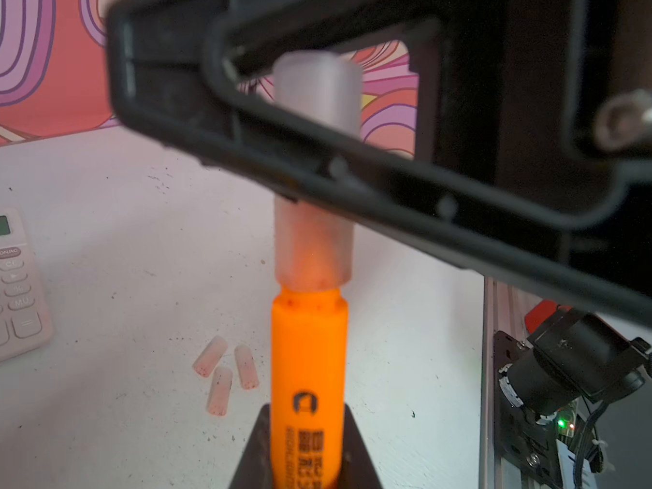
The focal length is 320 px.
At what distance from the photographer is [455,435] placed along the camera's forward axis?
36.7 cm

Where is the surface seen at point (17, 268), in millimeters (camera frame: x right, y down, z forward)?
(-288, 21, 280)

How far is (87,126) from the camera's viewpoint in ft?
1.799

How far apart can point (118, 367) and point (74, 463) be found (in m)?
0.072

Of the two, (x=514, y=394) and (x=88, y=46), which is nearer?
(x=514, y=394)

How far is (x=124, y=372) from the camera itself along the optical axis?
276 mm

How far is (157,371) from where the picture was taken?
288 mm

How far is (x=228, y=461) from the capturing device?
10.29 inches

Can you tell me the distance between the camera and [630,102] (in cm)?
4.6

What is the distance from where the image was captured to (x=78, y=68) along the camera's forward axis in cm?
49.4

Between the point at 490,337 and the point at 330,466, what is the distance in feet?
1.728

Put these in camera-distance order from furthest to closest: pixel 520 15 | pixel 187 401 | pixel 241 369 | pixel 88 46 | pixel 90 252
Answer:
pixel 88 46 → pixel 90 252 → pixel 241 369 → pixel 187 401 → pixel 520 15

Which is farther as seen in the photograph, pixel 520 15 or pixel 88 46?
pixel 88 46

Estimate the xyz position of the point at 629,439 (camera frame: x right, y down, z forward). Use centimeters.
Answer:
(39.9, 24.2, 46.6)

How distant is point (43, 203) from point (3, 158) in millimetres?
105

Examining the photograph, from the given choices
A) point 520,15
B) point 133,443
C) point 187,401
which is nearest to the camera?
point 520,15

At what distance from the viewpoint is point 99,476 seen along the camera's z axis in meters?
0.221

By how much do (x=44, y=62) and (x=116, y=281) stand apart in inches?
14.43

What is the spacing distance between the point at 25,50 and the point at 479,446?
2.464 feet

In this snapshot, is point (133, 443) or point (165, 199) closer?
point (133, 443)

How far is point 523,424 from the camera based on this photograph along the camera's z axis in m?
0.395

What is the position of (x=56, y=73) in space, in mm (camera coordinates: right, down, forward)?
(-420, -249, 468)

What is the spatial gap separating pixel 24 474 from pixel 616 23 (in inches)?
13.38
